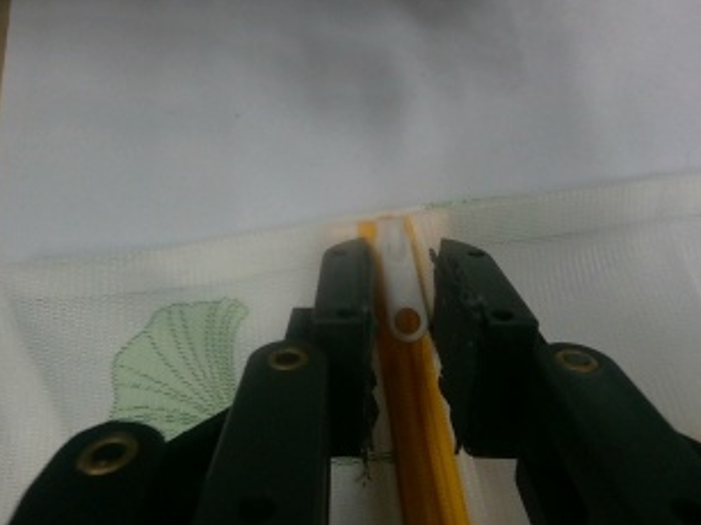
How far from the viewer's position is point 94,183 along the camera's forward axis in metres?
0.12

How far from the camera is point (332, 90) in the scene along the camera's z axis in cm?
13.3

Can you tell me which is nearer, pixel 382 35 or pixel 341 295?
pixel 341 295

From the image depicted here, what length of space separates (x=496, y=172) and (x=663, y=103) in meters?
0.05

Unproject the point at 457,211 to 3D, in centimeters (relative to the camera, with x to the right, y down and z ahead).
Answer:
(2.4, -1.2, 11.1)

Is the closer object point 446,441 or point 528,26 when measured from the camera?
point 446,441

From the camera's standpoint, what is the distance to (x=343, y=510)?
85mm

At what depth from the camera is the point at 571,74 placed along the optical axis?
0.437 ft

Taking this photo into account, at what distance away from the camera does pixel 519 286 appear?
104 mm

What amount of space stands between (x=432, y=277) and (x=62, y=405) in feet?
0.28

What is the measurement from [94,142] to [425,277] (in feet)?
0.31

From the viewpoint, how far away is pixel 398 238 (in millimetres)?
104

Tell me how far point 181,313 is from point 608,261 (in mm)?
100

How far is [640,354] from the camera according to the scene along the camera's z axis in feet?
0.36

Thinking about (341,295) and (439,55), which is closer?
(341,295)

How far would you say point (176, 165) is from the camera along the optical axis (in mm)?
126

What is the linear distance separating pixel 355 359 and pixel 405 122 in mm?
79

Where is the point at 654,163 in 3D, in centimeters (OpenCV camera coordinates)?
(7.7, -2.5, 12.4)

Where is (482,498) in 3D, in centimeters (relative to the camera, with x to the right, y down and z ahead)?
(2.3, 4.0, 8.4)

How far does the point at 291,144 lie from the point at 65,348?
0.07 metres

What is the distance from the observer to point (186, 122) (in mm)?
130
